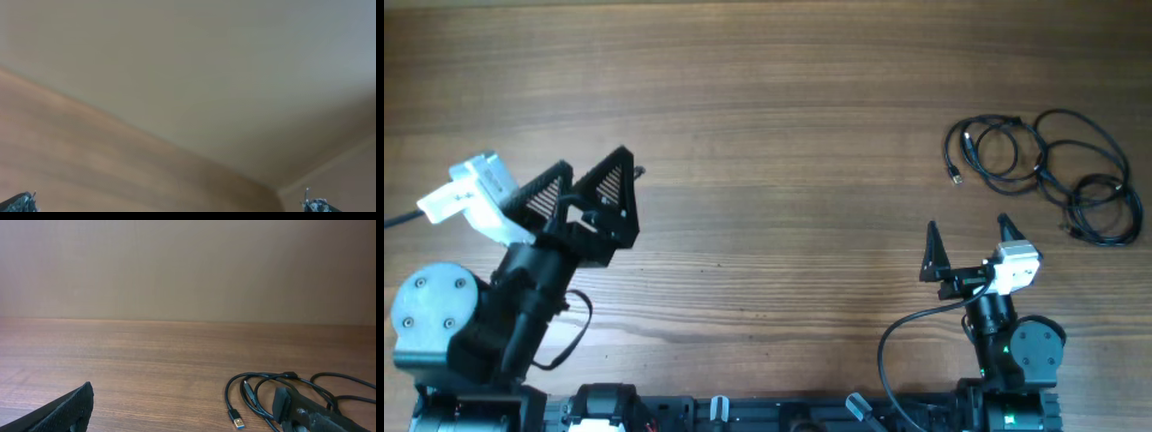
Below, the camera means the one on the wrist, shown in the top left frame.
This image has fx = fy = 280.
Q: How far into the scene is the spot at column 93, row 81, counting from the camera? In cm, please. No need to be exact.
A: The camera is 68 centimeters from the spot at column 93, row 81.
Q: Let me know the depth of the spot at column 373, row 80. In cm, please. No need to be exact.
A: I'd estimate 83 centimeters.
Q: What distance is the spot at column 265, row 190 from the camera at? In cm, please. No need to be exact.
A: Depth: 109 centimeters.
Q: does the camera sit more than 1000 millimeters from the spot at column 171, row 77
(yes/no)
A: no
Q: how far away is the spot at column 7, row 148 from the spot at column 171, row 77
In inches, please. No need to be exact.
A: That's roughly 15 inches.
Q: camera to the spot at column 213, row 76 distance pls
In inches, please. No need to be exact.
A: The depth is 29 inches.
